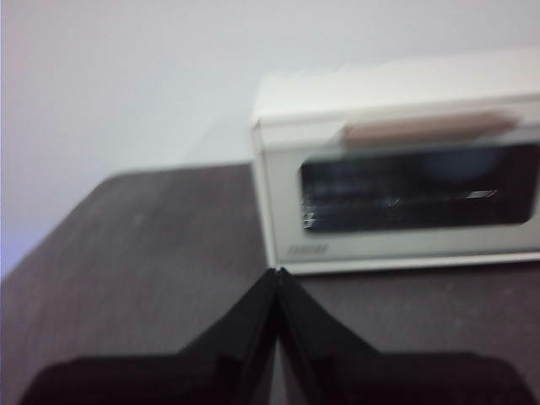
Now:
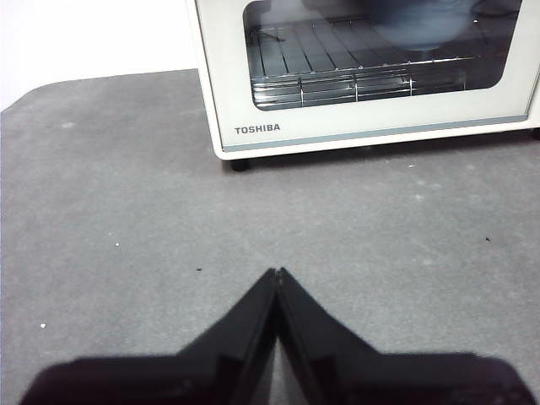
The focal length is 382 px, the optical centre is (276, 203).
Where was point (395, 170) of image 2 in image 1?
[433, 291]
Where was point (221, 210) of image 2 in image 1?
hidden
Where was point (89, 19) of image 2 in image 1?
[161, 124]
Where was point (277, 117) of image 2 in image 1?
[326, 239]
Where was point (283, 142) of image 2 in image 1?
[331, 260]
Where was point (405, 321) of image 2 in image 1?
out of view
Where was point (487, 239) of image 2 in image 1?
hidden
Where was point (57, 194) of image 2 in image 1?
[131, 293]
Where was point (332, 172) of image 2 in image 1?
[374, 288]
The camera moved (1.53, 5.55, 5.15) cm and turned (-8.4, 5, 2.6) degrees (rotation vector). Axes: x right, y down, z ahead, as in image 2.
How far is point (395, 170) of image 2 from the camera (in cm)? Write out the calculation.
Same point in image 1: (433, 291)
Lens distortion: small
Without the rotation = (433, 291) rotated by (8.4, -5, -2.6) degrees = (395, 226)
Disparity in y = 226 − 170 = 56 px
Pixels from centre = 226 − 203 = 23 px
Depth = (focal length × move down − pixels from centre × move ahead) ÷ disparity = (382 × 5.55 − 23 × 5.15) ÷ 56 = (2120.1 − 118.45) ÷ 56 = 2001.65 ÷ 56 = 35.7 cm
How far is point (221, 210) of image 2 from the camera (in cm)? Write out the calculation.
Same point in image 1: hidden, so can't triangulate
Depth ≈ 33.6 cm
